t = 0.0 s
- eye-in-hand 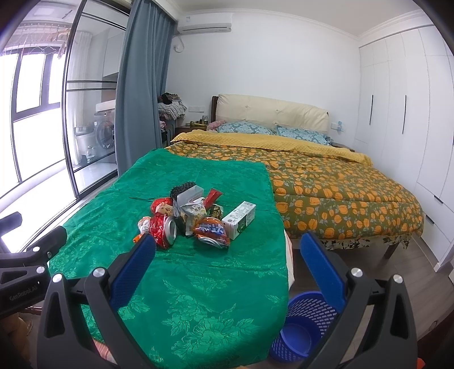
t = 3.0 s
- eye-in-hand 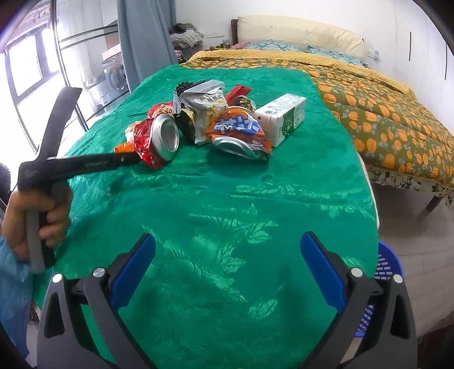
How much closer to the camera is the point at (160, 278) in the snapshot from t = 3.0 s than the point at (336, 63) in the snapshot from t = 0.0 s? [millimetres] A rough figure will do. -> 1655 mm
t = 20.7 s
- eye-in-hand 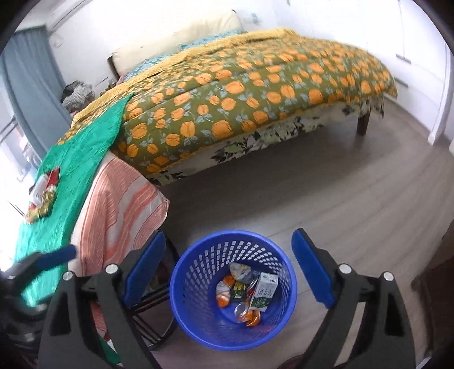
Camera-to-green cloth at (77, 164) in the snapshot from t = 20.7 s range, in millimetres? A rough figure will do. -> 340 mm
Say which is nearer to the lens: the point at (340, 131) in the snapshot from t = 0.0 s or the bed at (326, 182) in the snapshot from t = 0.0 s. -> the bed at (326, 182) in the snapshot from t = 0.0 s
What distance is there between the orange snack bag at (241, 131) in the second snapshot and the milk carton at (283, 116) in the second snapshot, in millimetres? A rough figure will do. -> 66 mm
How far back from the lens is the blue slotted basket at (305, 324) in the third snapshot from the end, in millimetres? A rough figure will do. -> 503 mm
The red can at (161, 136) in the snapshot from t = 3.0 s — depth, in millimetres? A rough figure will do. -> 204 mm
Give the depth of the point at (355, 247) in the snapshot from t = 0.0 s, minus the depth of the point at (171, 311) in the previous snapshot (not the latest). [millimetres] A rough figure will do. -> 637 mm
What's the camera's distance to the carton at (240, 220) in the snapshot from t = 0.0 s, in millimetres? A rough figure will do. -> 415 mm
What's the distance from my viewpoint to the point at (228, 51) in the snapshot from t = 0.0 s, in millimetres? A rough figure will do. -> 2020 mm
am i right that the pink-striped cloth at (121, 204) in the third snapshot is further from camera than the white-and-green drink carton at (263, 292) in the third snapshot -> no
